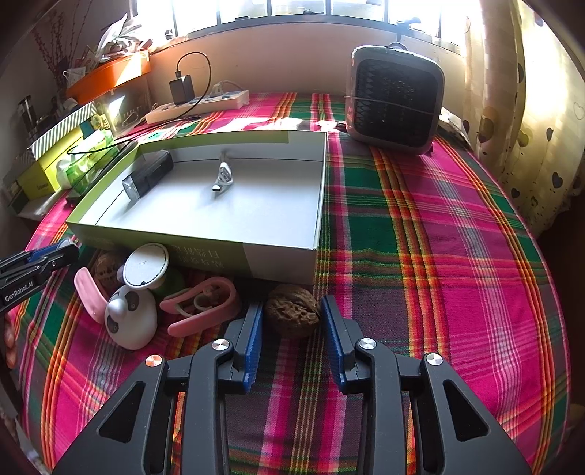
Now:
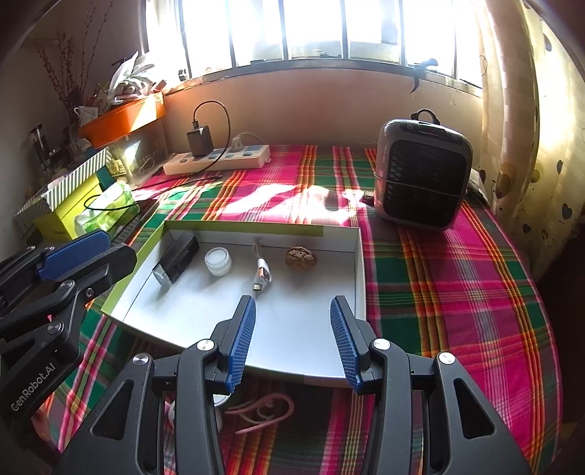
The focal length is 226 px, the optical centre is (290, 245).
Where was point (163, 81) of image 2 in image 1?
[150, 40]
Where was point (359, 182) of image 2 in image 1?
[334, 116]
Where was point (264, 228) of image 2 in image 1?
[231, 138]
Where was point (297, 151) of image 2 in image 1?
[276, 96]
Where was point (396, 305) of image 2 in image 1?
[366, 205]
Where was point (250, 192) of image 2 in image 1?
[225, 124]
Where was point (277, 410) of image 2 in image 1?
[217, 299]
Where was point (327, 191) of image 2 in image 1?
[301, 120]
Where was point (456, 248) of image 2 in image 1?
[434, 171]
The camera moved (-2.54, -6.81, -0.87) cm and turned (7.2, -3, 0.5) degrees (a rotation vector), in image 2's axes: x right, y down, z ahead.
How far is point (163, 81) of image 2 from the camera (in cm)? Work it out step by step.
In image 1: (150, 40)
Lens distortion: too large to triangulate
Depth by eye ≈ 41.6 cm
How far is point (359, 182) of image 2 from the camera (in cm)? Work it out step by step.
In image 1: (334, 116)
Lens distortion: too large to triangulate
Depth by eye ≈ 36.2 cm
